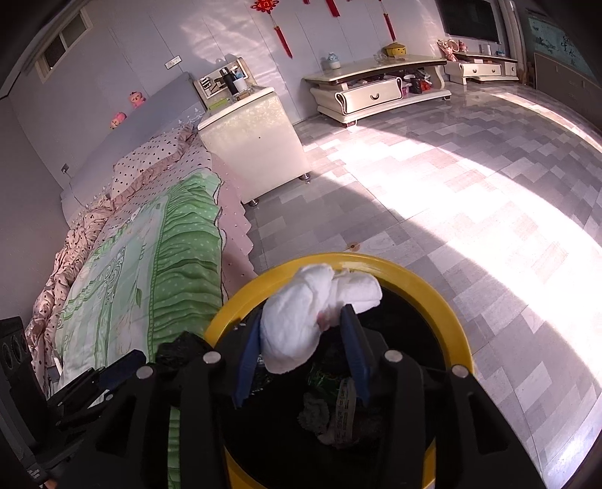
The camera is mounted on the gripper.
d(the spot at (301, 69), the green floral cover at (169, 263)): 2.29 m
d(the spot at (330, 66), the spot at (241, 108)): 1.39 m
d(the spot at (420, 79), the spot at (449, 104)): 0.36 m
